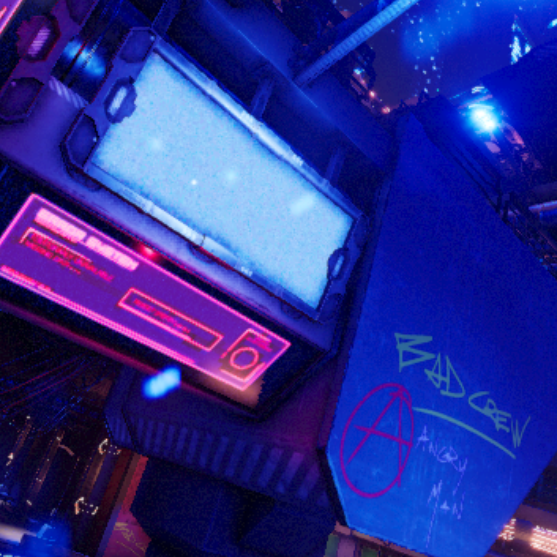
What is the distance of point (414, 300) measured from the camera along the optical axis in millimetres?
7821

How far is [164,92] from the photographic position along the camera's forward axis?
505cm

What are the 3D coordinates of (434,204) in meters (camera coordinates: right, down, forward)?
(2.53, -1.21, 8.51)

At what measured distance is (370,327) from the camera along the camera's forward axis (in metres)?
7.05

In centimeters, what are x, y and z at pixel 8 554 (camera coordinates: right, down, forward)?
(-406, 414, 726)

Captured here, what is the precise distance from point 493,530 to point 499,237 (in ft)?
16.9

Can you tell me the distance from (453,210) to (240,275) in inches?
188

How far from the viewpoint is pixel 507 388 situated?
945 centimetres

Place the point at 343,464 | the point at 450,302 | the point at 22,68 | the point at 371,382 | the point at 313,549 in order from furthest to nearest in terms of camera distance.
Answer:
the point at 313,549 > the point at 450,302 > the point at 371,382 > the point at 343,464 > the point at 22,68

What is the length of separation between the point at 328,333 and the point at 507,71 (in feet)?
34.3

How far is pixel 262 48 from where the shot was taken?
252 inches

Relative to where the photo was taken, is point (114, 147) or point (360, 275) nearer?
point (114, 147)

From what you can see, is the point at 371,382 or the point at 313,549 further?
the point at 313,549

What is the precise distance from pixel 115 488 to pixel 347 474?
30252 millimetres

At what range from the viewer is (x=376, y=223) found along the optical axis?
24.8ft

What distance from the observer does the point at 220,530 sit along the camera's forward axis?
847 centimetres

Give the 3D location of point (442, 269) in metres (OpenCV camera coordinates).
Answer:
(2.64, -0.15, 8.45)

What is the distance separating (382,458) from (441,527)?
1.75 metres

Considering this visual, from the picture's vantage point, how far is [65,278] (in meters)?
5.27

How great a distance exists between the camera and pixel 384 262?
7428mm

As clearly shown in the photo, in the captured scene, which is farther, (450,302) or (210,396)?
(450,302)

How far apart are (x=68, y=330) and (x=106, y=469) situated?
103 ft

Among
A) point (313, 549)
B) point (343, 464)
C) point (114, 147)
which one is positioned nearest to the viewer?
point (114, 147)
